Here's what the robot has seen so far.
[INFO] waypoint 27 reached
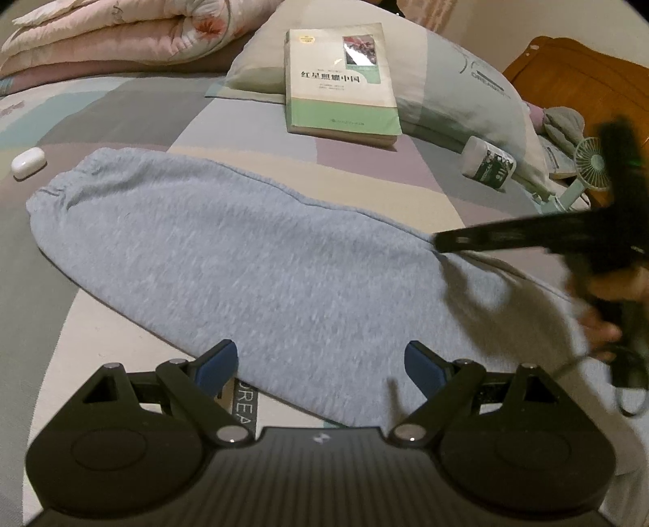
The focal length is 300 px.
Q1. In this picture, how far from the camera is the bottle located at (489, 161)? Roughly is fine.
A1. 40 centimetres

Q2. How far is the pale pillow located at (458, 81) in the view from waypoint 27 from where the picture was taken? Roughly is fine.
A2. 44 centimetres

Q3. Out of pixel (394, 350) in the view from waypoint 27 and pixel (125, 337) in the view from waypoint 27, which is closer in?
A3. Pixel (125, 337) in the view from waypoint 27

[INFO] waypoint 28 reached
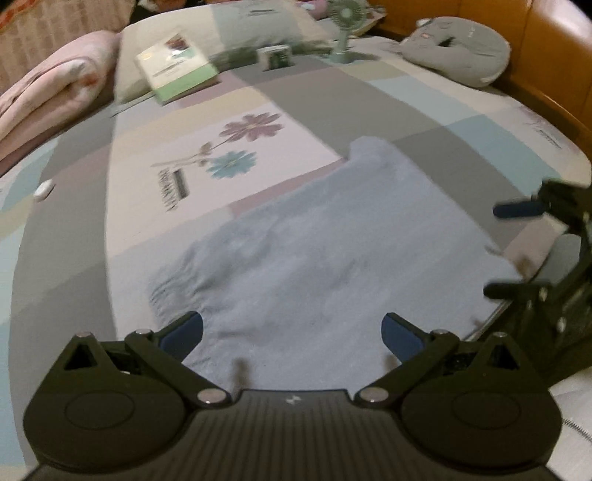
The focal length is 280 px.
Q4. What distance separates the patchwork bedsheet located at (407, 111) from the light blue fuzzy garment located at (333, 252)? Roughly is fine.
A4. 39 centimetres

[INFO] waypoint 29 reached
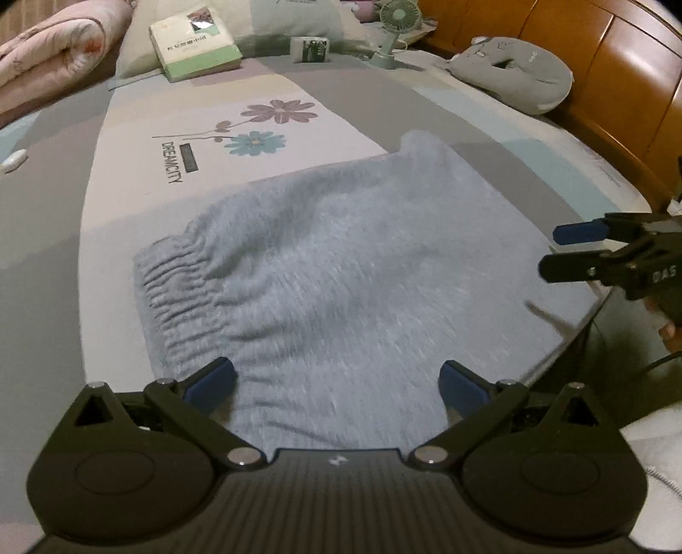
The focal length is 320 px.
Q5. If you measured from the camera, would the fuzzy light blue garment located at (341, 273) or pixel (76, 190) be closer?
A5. The fuzzy light blue garment located at (341, 273)

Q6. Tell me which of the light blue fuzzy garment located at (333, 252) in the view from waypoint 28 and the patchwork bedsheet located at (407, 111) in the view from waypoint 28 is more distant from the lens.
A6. The patchwork bedsheet

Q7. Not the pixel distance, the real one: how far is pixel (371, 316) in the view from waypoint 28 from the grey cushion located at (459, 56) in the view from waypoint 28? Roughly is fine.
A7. 79 centimetres

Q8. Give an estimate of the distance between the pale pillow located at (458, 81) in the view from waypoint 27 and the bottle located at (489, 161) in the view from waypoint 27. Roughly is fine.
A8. 19 centimetres

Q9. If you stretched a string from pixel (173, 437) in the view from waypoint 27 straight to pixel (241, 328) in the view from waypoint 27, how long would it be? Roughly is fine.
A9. 12 centimetres

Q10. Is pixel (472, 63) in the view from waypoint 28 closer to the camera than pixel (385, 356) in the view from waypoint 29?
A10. No

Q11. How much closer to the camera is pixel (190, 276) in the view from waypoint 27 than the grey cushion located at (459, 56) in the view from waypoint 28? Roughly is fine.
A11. 34 centimetres

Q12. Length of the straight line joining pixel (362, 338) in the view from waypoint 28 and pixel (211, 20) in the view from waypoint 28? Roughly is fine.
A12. 89 centimetres

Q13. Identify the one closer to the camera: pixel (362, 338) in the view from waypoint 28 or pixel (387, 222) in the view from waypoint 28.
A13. Pixel (362, 338) in the view from waypoint 28

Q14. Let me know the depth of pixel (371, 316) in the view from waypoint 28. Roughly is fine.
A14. 22 centimetres

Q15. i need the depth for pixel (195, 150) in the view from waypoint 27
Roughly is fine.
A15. 29 centimetres

